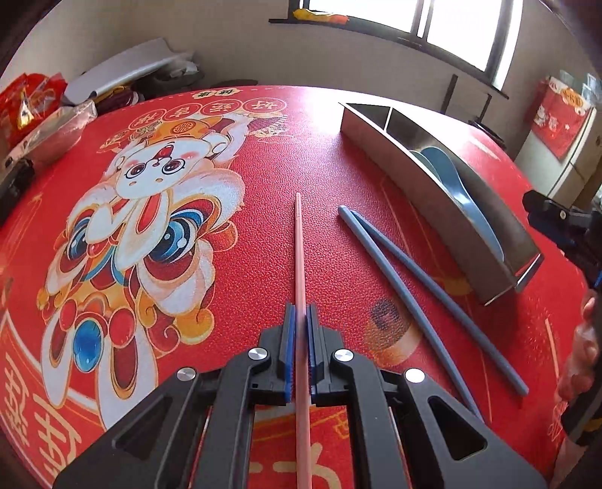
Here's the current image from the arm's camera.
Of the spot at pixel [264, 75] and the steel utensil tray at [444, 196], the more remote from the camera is the spot at pixel [264, 75].
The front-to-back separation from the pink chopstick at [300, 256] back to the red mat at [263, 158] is 7.0 cm.
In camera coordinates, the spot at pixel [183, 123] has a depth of 27.9 cm.
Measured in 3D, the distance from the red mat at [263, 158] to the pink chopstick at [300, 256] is 12.7 cm.
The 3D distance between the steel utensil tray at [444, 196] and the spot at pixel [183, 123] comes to 34.8 cm.
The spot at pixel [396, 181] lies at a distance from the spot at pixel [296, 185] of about 10.3 cm.
